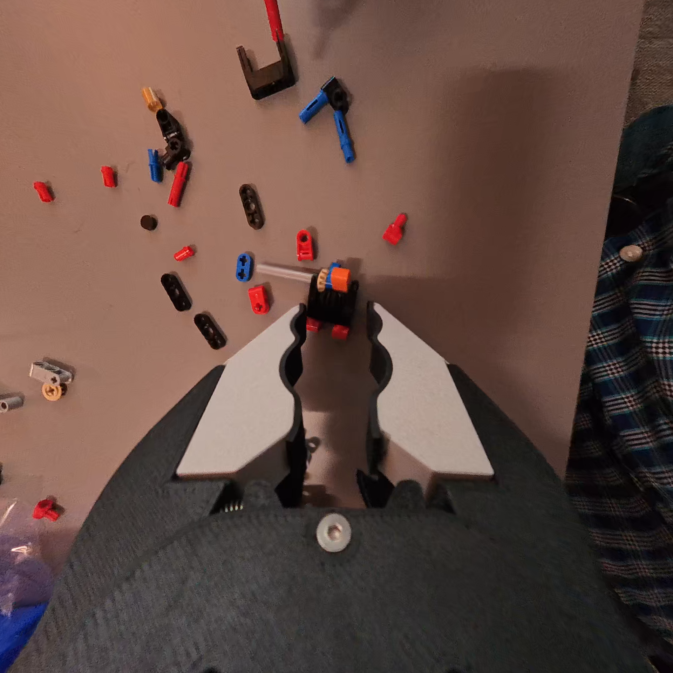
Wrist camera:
[request] Say which is more distant from the camera: the small black ribbed lego subassembly located at (330,304) or the spot at (672,603).
[reply] spot at (672,603)
[request] Any idea how far the spot at (176,15) is from the small black ribbed lego subassembly located at (330,304), in mm?
[reply] 175
[request] Is distance camera to the spot at (306,358) smaller than 390 millimetres? Yes or no?
[reply] yes
[request] The spot at (597,179) to the spot at (475,103), how far, in mm?
[reply] 70
[request] Estimate depth: the spot at (176,15). Answer in mm.
[reply] 150
[request] How far does the spot at (507,56) lie from the point of view of this shot, in mm?
[reply] 136
[request] What's the depth to the spot at (475,103), in mm?
[reply] 140
